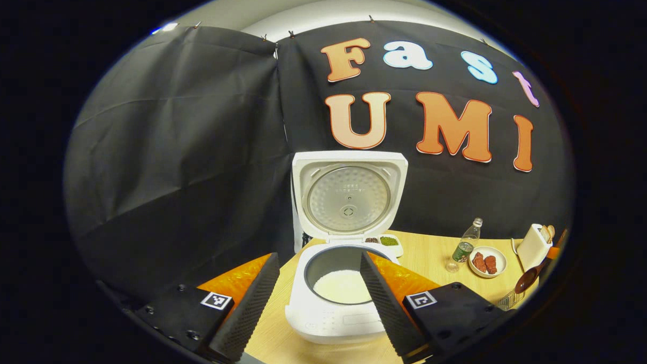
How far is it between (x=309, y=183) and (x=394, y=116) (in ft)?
1.772

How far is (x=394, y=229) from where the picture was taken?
2.542 feet

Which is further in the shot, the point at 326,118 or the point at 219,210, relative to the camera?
the point at 326,118

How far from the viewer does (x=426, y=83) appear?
1.618 ft

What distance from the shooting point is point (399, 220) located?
748mm

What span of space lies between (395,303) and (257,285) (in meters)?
0.085

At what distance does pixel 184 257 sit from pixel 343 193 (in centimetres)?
67.8

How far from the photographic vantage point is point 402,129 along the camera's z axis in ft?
2.077

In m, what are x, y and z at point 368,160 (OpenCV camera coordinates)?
(0.085, -0.046, 0.309)

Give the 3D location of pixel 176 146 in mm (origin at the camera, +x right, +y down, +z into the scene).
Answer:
(-517, -153, 426)

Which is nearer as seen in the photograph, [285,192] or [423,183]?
[423,183]

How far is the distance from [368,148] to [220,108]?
70.0 cm

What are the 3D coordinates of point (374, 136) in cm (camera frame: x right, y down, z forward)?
(23.2, -23.7, 72.5)

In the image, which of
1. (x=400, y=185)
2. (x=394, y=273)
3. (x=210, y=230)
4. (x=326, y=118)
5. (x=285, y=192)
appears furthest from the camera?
(x=285, y=192)

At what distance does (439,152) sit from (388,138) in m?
0.234

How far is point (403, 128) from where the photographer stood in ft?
2.065

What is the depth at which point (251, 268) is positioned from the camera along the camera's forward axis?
0.106m

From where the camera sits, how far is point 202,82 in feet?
1.520

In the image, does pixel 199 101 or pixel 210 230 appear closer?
pixel 199 101

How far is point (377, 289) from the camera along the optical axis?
0.091m

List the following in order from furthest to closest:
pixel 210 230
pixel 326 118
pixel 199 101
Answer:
pixel 326 118, pixel 210 230, pixel 199 101

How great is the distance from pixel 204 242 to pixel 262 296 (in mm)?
679

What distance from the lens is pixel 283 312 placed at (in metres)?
0.312
